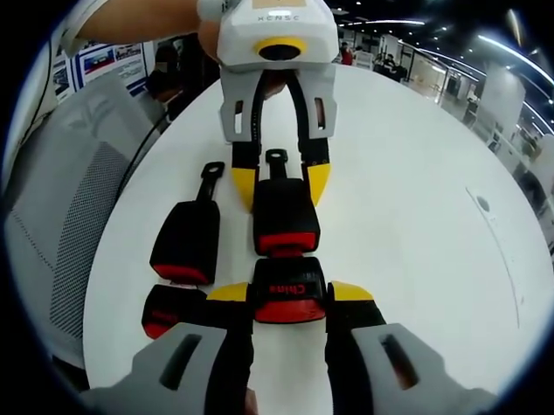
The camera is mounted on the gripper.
### Is the point at <150, 230> further back in the scene than the point at <306, 94>? Write 1 for yes and 0 for no.
1

### Is the point at <218, 143> further back in the scene than the point at <397, 175>? Write 1 for yes and 0 for no.
1

### Is the point at <176, 163> further back in the scene than the point at <150, 250>? Write 1 for yes and 0 for no.
1

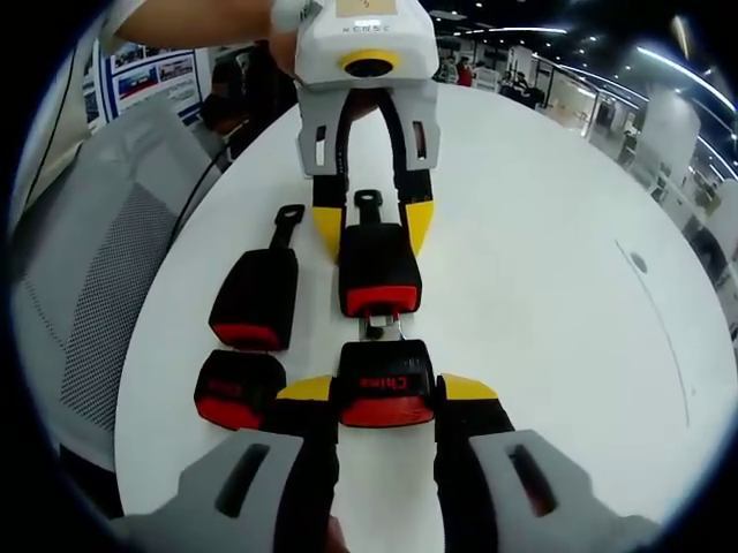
### Is the point at <228, 234> further back in the scene than the point at <513, 161>? Write 1 for yes and 0 for no.
0

### Is the point at <458, 366> further back in the scene than the point at <329, 322>? Write 1 for yes and 0 for no.
0

